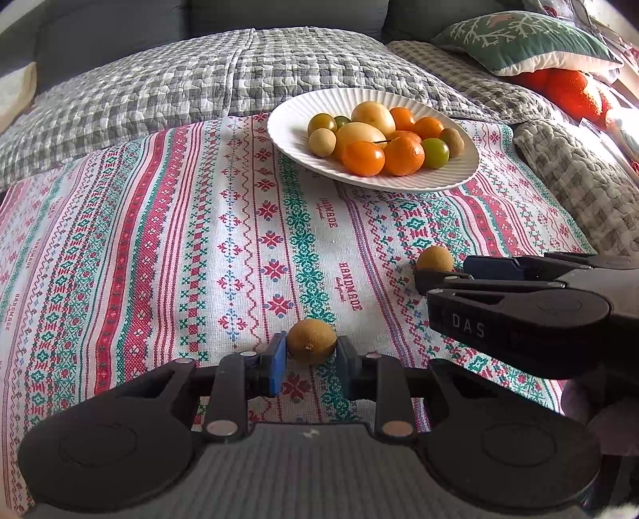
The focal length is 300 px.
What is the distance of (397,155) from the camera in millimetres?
229

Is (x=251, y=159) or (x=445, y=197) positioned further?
(x=251, y=159)

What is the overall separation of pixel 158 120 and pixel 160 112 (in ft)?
0.037

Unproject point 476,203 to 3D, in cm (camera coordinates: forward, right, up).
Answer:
(23.9, 15.2, 6.4)

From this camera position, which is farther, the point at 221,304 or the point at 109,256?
the point at 109,256

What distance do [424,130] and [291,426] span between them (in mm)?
287

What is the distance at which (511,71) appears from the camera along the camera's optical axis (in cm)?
34.8

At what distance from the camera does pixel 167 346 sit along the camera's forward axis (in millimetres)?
162

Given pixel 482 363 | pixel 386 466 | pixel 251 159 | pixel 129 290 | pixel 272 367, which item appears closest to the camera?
pixel 386 466

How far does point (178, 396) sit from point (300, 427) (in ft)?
0.116

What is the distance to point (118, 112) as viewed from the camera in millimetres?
292

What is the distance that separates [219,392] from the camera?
75 millimetres

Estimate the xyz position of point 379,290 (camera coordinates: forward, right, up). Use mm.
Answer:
(198, 46, -11)

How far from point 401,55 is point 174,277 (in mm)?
736

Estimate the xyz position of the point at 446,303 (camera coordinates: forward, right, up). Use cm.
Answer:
(12.0, 5.9, -1.3)

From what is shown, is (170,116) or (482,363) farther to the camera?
(170,116)

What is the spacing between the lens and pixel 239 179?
0.249 meters

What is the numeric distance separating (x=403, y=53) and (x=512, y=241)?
0.624 m

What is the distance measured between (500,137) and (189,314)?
1.372ft

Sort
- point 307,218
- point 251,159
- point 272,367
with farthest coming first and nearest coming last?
point 251,159 > point 307,218 > point 272,367

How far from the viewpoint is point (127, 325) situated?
0.563 ft

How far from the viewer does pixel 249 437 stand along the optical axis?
2.29 inches

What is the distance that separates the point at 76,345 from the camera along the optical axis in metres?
0.156
